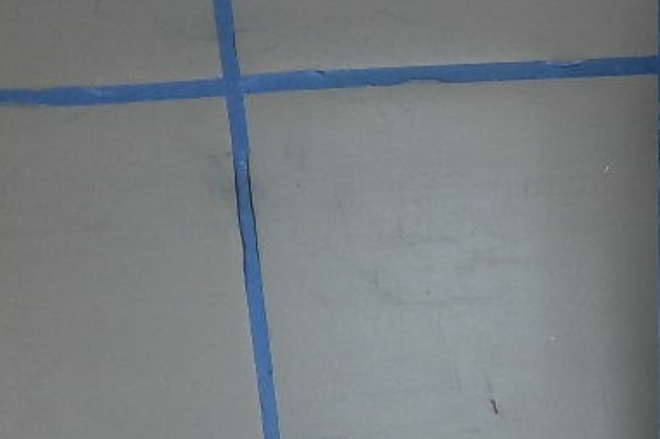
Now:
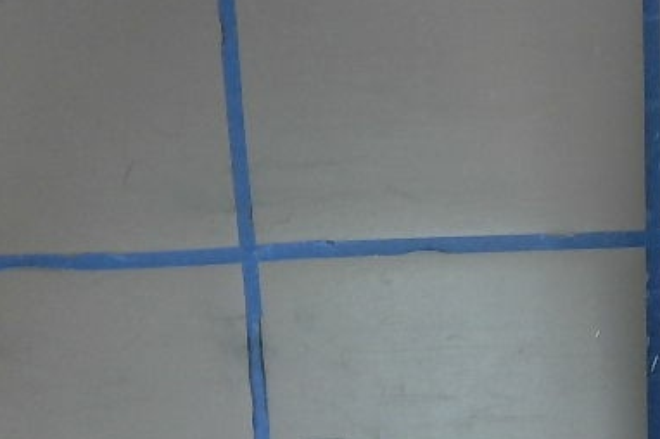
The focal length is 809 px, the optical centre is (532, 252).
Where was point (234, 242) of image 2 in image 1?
[217, 73]
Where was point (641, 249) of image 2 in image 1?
[654, 77]
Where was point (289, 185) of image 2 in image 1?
[275, 9]
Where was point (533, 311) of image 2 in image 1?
[538, 145]
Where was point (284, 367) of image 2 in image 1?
[275, 209]
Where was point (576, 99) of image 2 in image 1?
out of view
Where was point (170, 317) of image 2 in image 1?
[151, 156]
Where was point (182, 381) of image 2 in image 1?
[167, 225]
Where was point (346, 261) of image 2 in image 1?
[338, 93]
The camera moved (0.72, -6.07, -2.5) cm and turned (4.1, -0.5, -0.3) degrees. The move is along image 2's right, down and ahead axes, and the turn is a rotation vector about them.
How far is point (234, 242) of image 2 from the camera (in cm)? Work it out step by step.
Match in image 1: (217, 73)
Lens distortion: small
Without the rotation = (217, 73) rotated by (-4.1, 0.5, 0.3) degrees = (230, 132)
Parallax in y = 132 − 242 = -110 px
Pixels from centre = 132 − 252 = -120 px
Depth = (focal length × move down − pixels from centre × move ahead) ÷ parallax = (809 × (-6.07) − (-120) × (-2.5)) ÷ (-110) = (-4910.63 − 300) ÷ (-110) = -5210.63 ÷ (-110) = 47.4 cm
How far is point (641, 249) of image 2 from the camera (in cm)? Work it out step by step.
Match in image 1: (654, 77)
Lens distortion: small
Without the rotation = (654, 77) rotated by (-4.1, 0.5, 0.3) degrees = (660, 137)
Parallax in y = 137 − 249 = -112 px
Pixels from centre = 137 − 252 = -115 px
Depth = (focal length × move down − pixels from centre × move ahead) ÷ parallax = (809 × (-6.07) − (-115) × (-2.5)) ÷ (-112) = (-4910.63 − 287.5) ÷ (-112) = -5198.13 ÷ (-112) = 46.4 cm
